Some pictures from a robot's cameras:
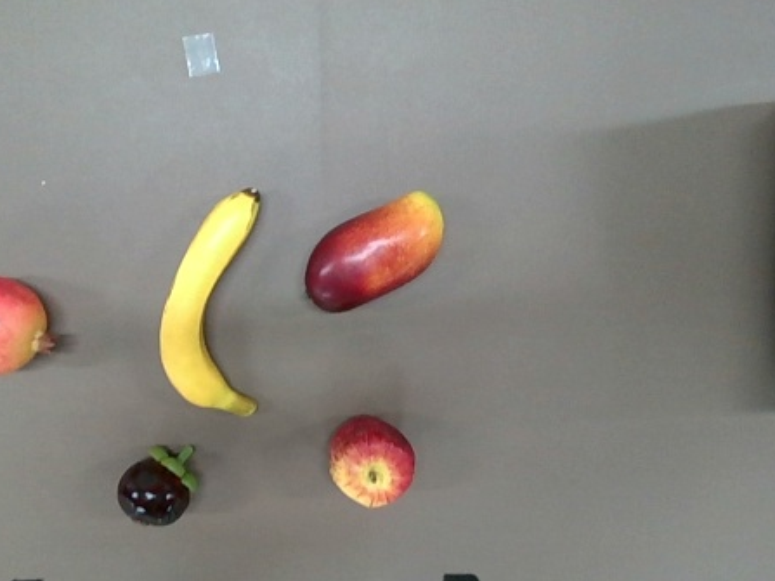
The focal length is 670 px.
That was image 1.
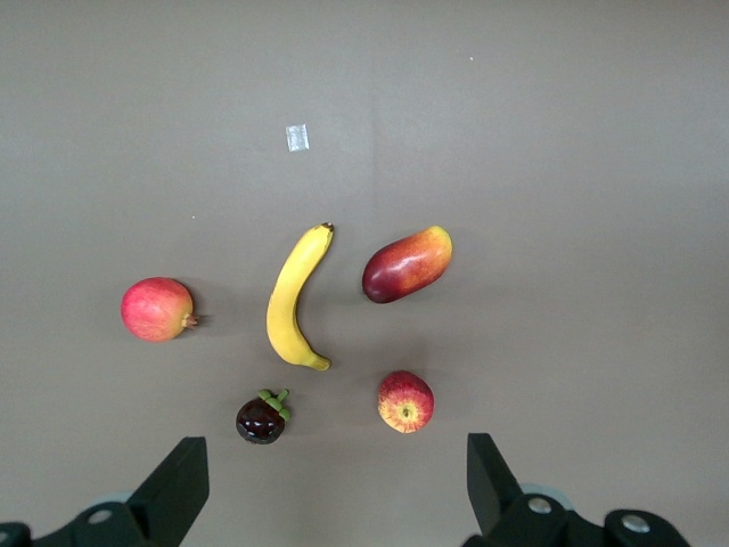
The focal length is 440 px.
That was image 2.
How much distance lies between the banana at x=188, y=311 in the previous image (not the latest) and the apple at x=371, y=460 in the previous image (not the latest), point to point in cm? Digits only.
19.0
